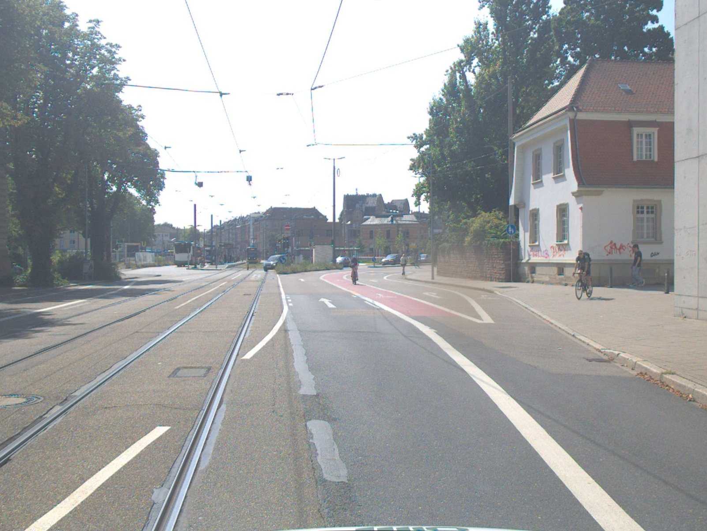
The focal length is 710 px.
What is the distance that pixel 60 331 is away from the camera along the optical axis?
14.3 metres

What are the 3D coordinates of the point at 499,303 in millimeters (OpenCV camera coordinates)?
(4920, 1222, 23994)

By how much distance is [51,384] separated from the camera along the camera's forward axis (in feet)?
27.6

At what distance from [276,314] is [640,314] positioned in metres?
9.17

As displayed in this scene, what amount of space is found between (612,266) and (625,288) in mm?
4746

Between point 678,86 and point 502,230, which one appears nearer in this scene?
point 678,86

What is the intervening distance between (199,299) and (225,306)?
3.18 meters

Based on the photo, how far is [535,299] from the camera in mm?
25642

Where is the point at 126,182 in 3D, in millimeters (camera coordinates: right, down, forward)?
(-16575, -5755, 52646)

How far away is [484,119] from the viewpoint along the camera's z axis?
5209cm

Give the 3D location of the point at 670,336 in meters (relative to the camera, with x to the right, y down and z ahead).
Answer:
(6.35, 1.35, 14.14)

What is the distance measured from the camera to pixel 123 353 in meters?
11.0

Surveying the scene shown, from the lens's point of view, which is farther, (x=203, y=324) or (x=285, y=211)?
(x=285, y=211)

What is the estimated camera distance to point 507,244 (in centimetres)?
4153

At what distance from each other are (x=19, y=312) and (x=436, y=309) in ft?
37.1

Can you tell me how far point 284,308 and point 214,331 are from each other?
20.7 feet

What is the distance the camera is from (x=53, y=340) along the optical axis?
41.7 ft

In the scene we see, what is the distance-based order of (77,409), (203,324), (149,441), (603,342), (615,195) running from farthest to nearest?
(615,195) > (203,324) > (603,342) > (77,409) > (149,441)

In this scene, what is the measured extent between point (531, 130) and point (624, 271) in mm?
9558

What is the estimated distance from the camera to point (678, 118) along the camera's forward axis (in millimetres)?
18195

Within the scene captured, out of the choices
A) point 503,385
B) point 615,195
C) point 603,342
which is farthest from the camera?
point 615,195

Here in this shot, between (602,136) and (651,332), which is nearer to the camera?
(651,332)

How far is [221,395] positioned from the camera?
7.99m
